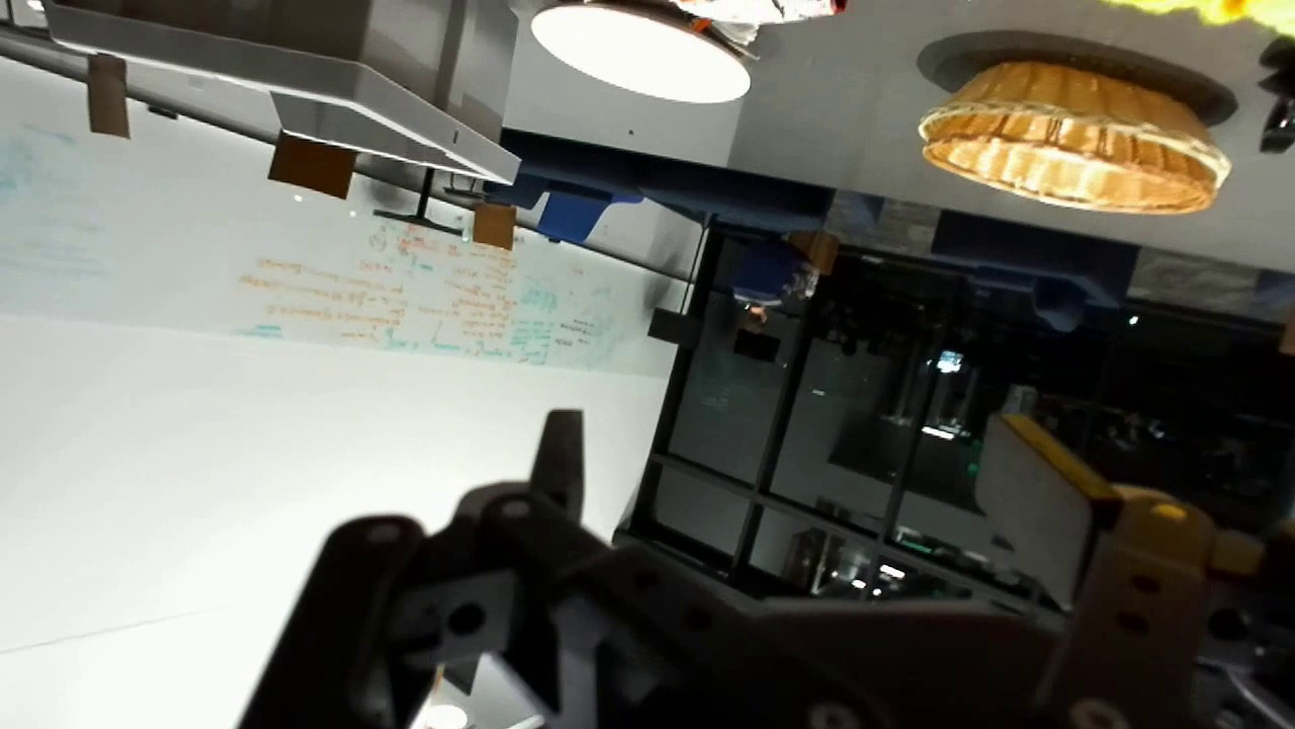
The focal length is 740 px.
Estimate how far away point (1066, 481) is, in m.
0.131
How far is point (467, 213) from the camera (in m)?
4.439
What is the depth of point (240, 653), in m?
3.868
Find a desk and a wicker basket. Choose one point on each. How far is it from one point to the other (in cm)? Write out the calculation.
Desk: pixel (846, 97), depth ~ 75.2 cm
Wicker basket: pixel (1073, 136), depth ~ 53.0 cm
Offset across the image ~ 14.9 cm
Depth offset = 75.2 - 53.0 = 22.2 cm
Total distance = sqrt(offset across the image**2 + depth offset**2) = sqrt(14.9**2 + 22.2**2) = 26.7 cm
